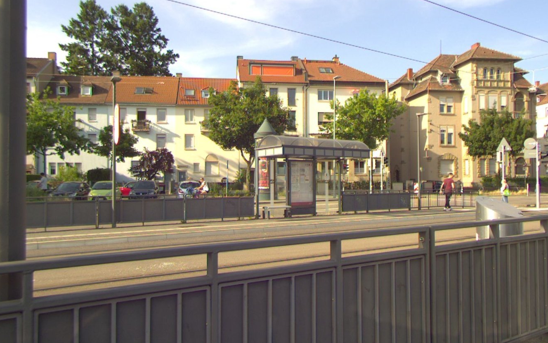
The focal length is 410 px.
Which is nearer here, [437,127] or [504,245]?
[504,245]

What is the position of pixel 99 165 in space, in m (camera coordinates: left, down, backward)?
(18.06, -0.54, -41.34)

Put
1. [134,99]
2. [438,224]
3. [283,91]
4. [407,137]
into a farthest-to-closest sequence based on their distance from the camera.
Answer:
[407,137]
[283,91]
[134,99]
[438,224]

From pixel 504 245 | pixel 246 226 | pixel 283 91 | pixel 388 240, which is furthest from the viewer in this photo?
pixel 283 91

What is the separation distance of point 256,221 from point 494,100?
48.9 m

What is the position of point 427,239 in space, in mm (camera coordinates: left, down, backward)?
(-3900, 1647, -10542)

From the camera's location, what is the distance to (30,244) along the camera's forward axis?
8864 mm

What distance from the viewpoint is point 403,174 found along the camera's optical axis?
5707 centimetres

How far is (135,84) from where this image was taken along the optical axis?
48861 mm

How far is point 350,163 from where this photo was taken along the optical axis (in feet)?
159

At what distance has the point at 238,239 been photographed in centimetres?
1017

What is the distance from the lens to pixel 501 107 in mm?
42893

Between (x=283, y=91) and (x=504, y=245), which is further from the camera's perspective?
(x=283, y=91)

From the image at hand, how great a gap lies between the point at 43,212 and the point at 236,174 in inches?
1231

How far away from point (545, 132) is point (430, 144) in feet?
113

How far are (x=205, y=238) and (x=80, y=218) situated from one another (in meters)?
4.45

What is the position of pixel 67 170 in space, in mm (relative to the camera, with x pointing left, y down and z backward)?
(22169, -51, -42540)

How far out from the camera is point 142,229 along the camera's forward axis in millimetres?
10645

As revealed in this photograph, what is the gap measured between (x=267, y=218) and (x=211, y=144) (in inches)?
1408

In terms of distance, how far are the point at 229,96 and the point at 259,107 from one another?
4395 mm

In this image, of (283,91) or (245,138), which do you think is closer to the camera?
(245,138)

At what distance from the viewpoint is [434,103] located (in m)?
52.5

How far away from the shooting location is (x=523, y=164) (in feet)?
146
